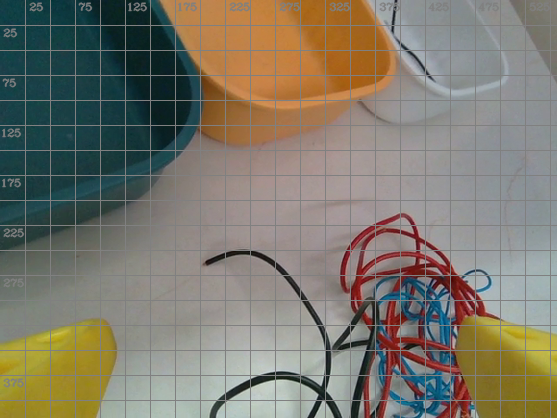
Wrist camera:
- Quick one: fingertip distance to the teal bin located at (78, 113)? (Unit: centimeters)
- 18.4cm.
